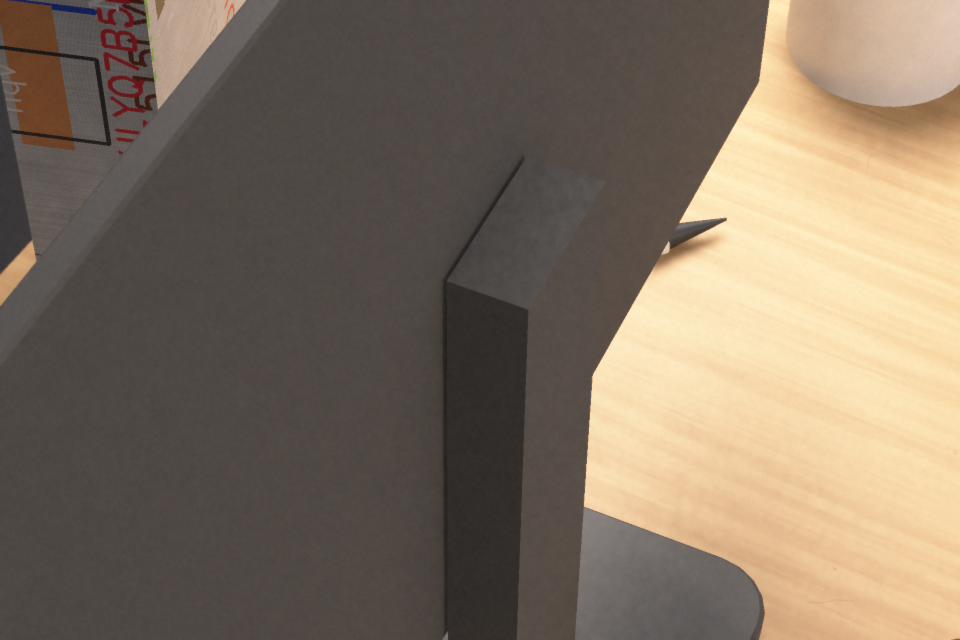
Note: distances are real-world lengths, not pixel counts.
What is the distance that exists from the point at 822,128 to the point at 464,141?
0.50 m

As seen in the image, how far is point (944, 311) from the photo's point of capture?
103.7cm

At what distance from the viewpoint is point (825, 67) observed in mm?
1121

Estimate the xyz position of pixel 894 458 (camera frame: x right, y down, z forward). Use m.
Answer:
(0.170, 0.057, 0.983)

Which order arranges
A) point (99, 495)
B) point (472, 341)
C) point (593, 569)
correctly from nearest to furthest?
1. point (99, 495)
2. point (472, 341)
3. point (593, 569)

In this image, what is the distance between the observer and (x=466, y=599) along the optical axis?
0.78m

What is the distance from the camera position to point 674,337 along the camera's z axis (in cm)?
102.6

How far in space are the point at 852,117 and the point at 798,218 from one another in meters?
0.07

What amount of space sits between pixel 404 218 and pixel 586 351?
0.14 m

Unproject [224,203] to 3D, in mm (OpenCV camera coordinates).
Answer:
(-54, -25, 508)

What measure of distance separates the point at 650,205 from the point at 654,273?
0.18 metres

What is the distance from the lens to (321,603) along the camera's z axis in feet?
2.17

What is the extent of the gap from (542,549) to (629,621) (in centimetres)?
15.3

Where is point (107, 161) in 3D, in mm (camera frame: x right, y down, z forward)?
(-128, -54, 822)

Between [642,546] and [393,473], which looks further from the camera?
[642,546]

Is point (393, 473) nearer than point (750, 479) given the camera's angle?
Yes

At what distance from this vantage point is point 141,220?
1.548 feet

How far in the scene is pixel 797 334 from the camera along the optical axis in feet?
3.37

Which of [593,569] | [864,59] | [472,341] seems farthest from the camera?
[864,59]

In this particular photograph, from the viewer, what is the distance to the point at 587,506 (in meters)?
0.97

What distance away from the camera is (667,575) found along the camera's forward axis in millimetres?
931

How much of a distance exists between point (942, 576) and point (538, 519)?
25.4cm

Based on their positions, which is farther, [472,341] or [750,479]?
[750,479]
